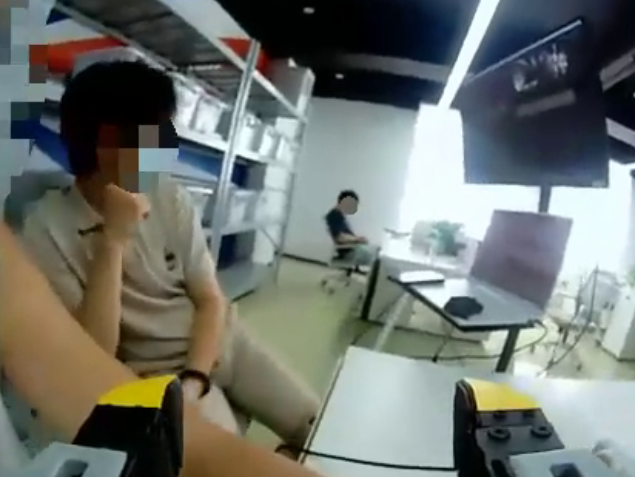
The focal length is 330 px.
<question>Which of pixel <321, 121> and pixel <413, 411> is at the front, depth-wise?</question>
<answer>pixel <413, 411></answer>
<question>Looking at this photo, is pixel <321, 172> or pixel <527, 312> farther from where the picture was taken?</question>
<answer>pixel <321, 172></answer>
<question>Not the pixel distance, the real one: how far is pixel <421, 186> from pixel <321, 121>? Report lengths in cm. Roughly is fine. Say it as you would aloud.</question>
<answer>one hundred eighty centimetres</answer>
<question>Tell me how far into the scene pixel <433, 11> sits, measured from the camera. Report lengths in cm. Roughly is fine. Say it as you would aloud.</question>
<answer>two hundred twenty-nine centimetres</answer>
<question>I need to know: is pixel <421, 186> over 210 centimetres from the camera? Reply YES or NO.</question>
<answer>YES</answer>
